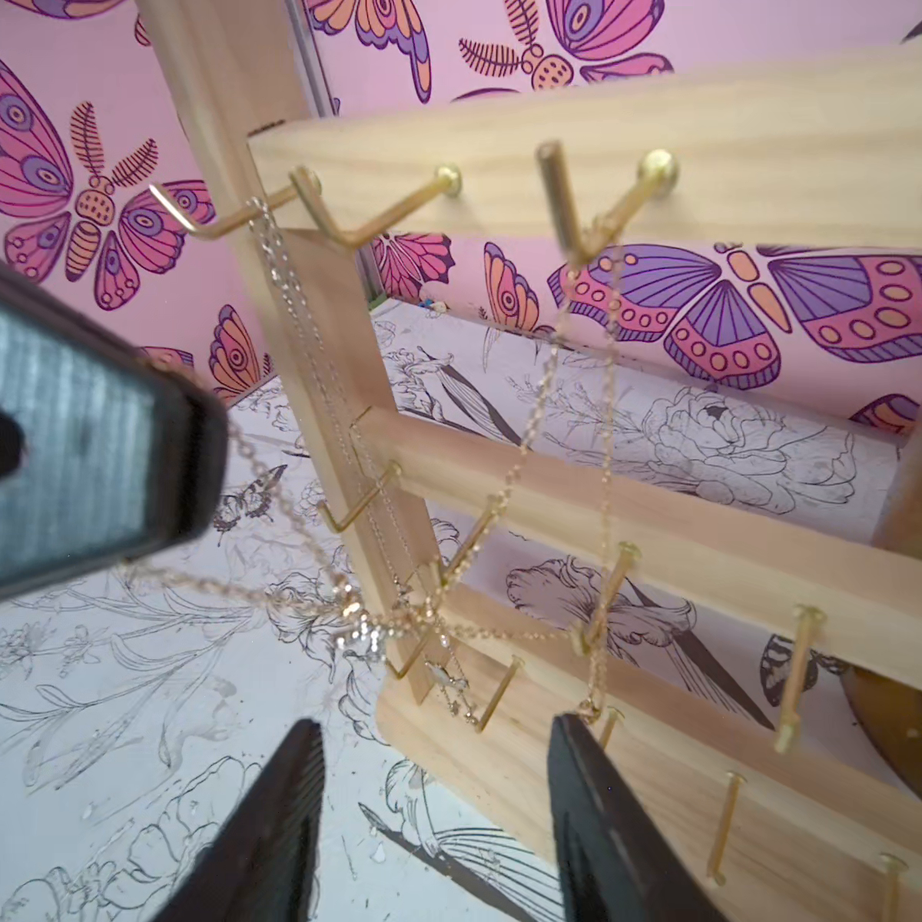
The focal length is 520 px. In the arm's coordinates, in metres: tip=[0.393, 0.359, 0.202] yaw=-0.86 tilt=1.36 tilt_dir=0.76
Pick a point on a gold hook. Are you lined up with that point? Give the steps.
Gold hook: at (444, 184)
Going straight down, the gripper lands: below the image
Gap right in the image ~ 0.016 m
Gap up in the image ~ 0.067 m
Image right, in the arm's axes = (cos(yaw), sin(yaw)) = (cos(-0.86), sin(-0.86)) = (0.652, -0.758)
Image up, in the arm's axes = (-sin(yaw), cos(yaw)) = (0.758, 0.652)
Move = gap right * image right + gap up * image up = 0.016 * (0.652, -0.758) + 0.067 * (0.758, 0.652) = (0.061, 0.032) m
New position = tip + move = (0.393, 0.359) + (0.061, 0.032) = (0.454, 0.391) m
Distance to move = sqrt(0.061**2 + 0.032**2) = 0.069 m
Lined up (within 0.02 m)? 0.069 >= 0.02, so no
